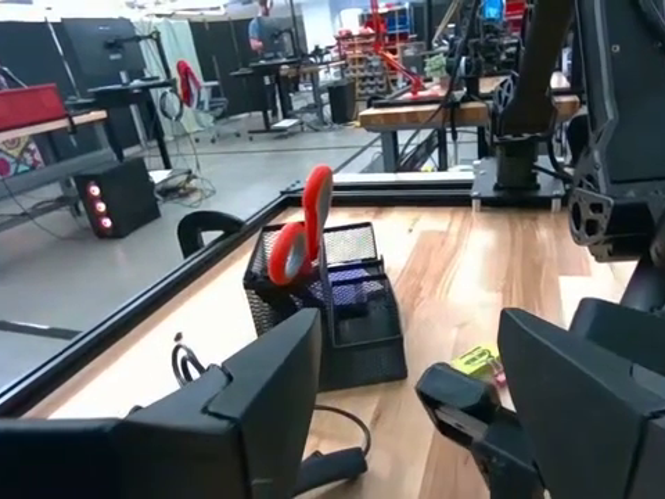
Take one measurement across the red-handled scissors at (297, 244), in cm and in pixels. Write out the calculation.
True span ~ 7.3 cm
Opposite edges: (278, 285), (331, 178)
Span in pixels = sqrt((331 - 278)**2 + (285 - 178)**2) = 119 px
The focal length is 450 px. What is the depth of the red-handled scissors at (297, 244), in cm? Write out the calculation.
Depth = focal length * true span / span in pixels = 450 * 7.3 / 119 = 27.6 cm
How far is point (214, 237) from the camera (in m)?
0.638
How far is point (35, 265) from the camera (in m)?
2.887
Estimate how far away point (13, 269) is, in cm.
285.7
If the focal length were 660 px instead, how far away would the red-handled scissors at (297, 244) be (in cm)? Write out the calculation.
Depth = focal length * true span / span in pixels = 660 * 7.3 / 119 = 40.5 cm
